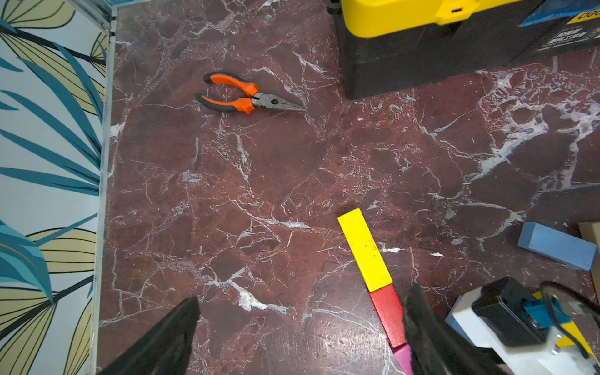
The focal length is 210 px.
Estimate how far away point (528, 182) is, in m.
0.256
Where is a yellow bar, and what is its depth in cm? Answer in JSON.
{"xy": [369, 261], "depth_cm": 25.3}
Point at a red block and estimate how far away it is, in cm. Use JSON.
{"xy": [384, 297], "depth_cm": 24.7}
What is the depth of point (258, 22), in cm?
32.8
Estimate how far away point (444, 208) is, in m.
0.264
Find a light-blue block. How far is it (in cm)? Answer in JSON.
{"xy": [547, 241], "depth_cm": 23.3}
